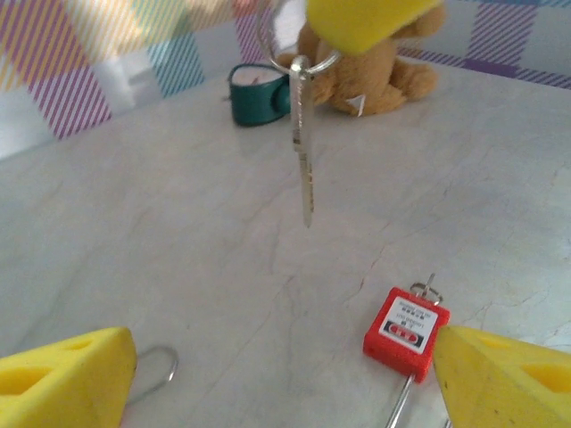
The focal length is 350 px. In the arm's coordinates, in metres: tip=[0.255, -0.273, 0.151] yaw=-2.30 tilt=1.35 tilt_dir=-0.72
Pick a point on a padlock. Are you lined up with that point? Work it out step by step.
Padlock: pixel (399, 341)
Where the gripper would land, going straight down: below the picture
Offset right in the picture ≈ 0.062 m
Offset up in the picture ≈ 0.065 m
Picture right, in the arm's axes = (cos(yaw), sin(yaw)) = (cos(-2.30), sin(-2.30)) = (-0.666, -0.746)
Picture up, in the arm's axes = (-sin(yaw), cos(yaw)) = (0.746, -0.666)
Move = offset right × picture right + offset up × picture up = 0.062 × (-0.666, -0.746) + 0.065 × (0.746, -0.666) = (0.007, -0.090) m
Target = tip + move = (0.255, -0.273) + (0.007, -0.090) = (0.262, -0.363) m
Distance to move = √(0.007² + (-0.090)²) = 0.090 m
Lined up (within 0.02 m)? 0.090 ≥ 0.02, so no
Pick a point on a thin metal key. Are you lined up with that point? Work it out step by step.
Thin metal key: pixel (300, 79)
Where the gripper would land, going straight down: below the picture
Offset right in the picture ≈ 0.009 m
Offset up in the picture ≈ 0.038 m
Picture right, in the arm's axes = (cos(yaw), sin(yaw)) = (cos(-2.30), sin(-2.30)) = (-0.666, -0.746)
Picture up, in the arm's axes = (-sin(yaw), cos(yaw)) = (0.746, -0.666)
Move = offset right × picture right + offset up × picture up = 0.009 × (-0.666, -0.746) + 0.038 × (0.746, -0.666) = (0.022, -0.032) m
Target = tip + move = (0.255, -0.273) + (0.022, -0.032) = (0.277, -0.305) m
Distance to move = √(0.022² + (-0.032)²) = 0.039 m
Lined up (within 0.02 m)? 0.039 ≥ 0.02, so no
